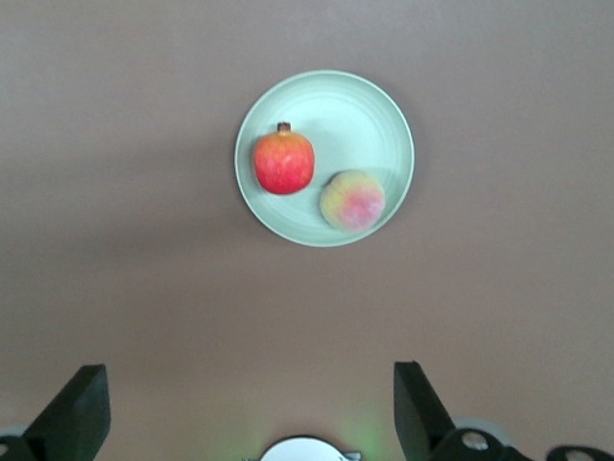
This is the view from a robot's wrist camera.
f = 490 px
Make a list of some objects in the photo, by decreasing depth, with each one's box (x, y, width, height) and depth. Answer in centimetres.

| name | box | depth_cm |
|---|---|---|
| light green plate | [234, 70, 181, 177] | 61.7 |
| peach | [320, 170, 66, 63] | 57.9 |

